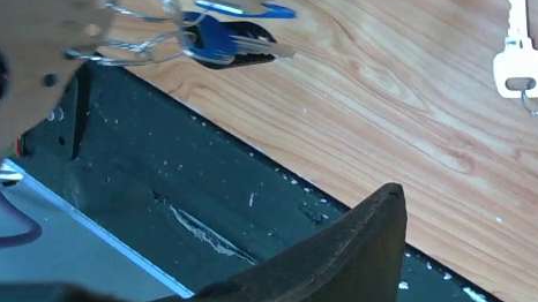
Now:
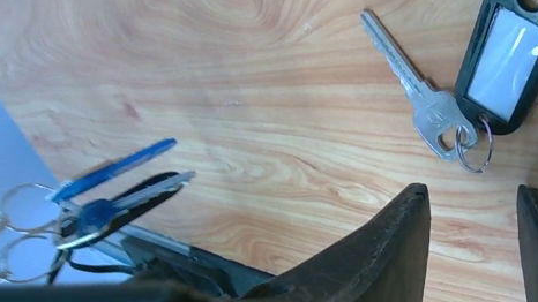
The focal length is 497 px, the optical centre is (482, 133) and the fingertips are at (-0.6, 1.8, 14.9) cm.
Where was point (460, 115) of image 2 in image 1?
out of view
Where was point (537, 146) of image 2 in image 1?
out of view
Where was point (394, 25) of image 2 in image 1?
out of view
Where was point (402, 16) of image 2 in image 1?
out of view
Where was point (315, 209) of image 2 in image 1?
[315, 69]
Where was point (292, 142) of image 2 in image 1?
[344, 8]
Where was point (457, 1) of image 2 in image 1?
out of view
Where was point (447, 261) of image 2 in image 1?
[429, 161]
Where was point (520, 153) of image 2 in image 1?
out of view
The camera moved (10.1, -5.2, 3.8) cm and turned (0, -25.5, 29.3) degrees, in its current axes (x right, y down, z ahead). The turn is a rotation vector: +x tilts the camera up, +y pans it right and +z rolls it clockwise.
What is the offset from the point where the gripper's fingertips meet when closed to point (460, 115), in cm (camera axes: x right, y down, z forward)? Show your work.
Match in image 1: out of view, so can't triangulate
Depth by eye: about 14.6 cm
Right of the camera = (x - centre x) * depth / focal length = (460 - 482) * 14.6 / 497 = -0.6 cm
Down from the camera = (y - centre y) * depth / focal length = (115 - 133) * 14.6 / 497 = -0.5 cm
Offset = (right, down, depth) - fingertips = (-0.6, -0.5, 14.6) - (-0.6, 1.8, 14.9) = (0.0, -2.3, -0.3) cm
Between the fingers? no
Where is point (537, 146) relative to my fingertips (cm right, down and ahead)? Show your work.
Match in image 1: out of view, so can't triangulate
Depth by eye: about 13.9 cm
Right of the camera = (x - centre x) * depth / focal length = (537 - 482) * 13.9 / 497 = 1.5 cm
Down from the camera = (y - centre y) * depth / focal length = (146 - 133) * 13.9 / 497 = 0.4 cm
Offset = (right, down, depth) - fingertips = (1.5, 0.4, 13.9) - (-0.6, 1.8, 14.9) = (2.1, -1.4, -1.0) cm
Between the fingers? maybe
